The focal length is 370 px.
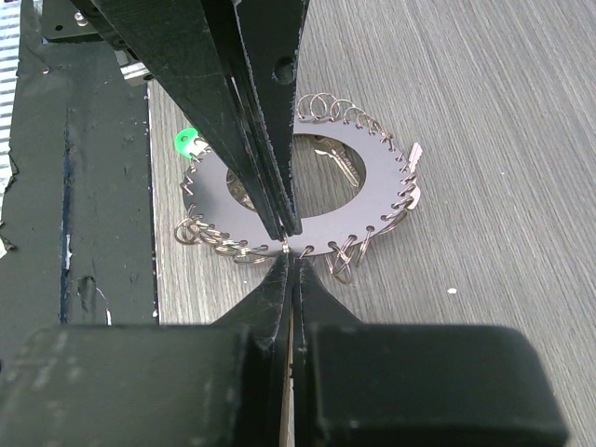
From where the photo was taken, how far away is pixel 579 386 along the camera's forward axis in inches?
8.54

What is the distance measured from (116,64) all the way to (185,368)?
0.33m

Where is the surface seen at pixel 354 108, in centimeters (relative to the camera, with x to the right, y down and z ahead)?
(4.2, -8.7, 27.6)

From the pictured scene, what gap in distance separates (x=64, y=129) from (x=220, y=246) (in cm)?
17.7

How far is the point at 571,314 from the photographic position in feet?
0.76

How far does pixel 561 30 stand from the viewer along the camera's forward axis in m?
0.30

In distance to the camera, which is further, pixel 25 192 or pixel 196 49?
pixel 25 192

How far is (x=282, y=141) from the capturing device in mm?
134

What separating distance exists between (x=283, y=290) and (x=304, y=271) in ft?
0.06

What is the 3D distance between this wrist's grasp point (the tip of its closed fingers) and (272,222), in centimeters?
2.2

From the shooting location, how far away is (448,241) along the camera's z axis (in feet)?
0.81

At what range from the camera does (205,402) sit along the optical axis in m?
0.03

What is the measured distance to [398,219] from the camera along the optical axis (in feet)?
0.66

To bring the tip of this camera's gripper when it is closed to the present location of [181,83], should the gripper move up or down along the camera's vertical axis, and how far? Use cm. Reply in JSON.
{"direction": "up", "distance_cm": 5.9}

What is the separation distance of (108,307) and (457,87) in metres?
0.30

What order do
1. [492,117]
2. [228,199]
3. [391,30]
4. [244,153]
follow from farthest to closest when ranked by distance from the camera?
1. [391,30]
2. [492,117]
3. [228,199]
4. [244,153]

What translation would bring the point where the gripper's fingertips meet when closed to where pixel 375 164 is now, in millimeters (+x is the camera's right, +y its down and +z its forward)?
(49, -53, 70)

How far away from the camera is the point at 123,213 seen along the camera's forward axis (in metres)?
0.25

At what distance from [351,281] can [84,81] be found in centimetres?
25.9

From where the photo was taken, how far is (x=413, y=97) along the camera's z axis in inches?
11.06

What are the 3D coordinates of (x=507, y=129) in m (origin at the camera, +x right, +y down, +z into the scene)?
(0.156, -0.070, 0.272)

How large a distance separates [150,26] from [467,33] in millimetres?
295

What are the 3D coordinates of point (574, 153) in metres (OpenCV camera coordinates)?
(0.202, -0.051, 0.265)

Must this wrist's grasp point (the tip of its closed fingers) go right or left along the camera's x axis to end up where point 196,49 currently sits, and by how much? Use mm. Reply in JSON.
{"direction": "left", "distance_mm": 25}

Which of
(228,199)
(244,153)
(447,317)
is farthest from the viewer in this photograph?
(447,317)

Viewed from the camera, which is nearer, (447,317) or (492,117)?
(447,317)

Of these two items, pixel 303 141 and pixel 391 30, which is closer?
pixel 303 141
